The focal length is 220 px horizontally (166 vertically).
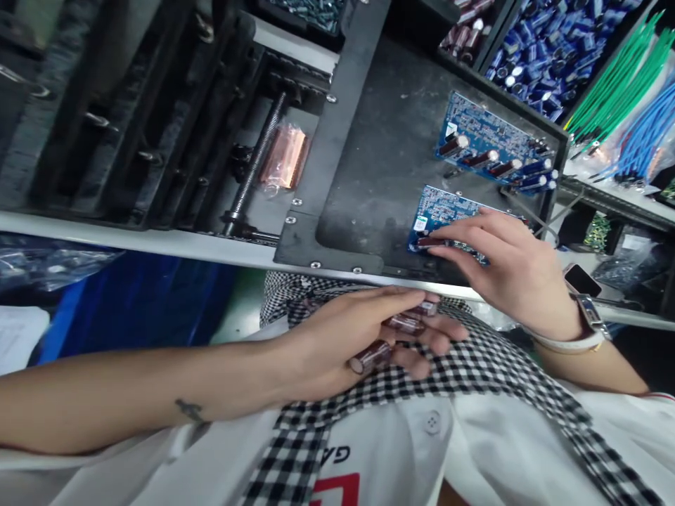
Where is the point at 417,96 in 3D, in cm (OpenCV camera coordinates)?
(7.7, -20.1, 19.9)

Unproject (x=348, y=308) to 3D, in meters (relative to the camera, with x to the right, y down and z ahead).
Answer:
(0.008, 0.047, 0.143)

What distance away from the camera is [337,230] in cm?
19.8

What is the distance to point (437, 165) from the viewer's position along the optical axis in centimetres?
21.0

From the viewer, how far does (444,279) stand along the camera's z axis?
0.712 feet

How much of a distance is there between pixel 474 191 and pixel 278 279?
1.228 ft

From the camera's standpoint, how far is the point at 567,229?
446mm

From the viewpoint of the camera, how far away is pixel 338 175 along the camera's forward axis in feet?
0.64

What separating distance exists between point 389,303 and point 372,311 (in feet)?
0.05

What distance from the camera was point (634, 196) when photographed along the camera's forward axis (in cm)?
33.1

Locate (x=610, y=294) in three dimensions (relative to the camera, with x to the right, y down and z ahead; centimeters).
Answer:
(82.0, 17.0, 49.9)

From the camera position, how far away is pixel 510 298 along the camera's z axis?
0.452 feet

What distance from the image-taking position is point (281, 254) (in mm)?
151

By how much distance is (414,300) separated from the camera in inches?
6.42
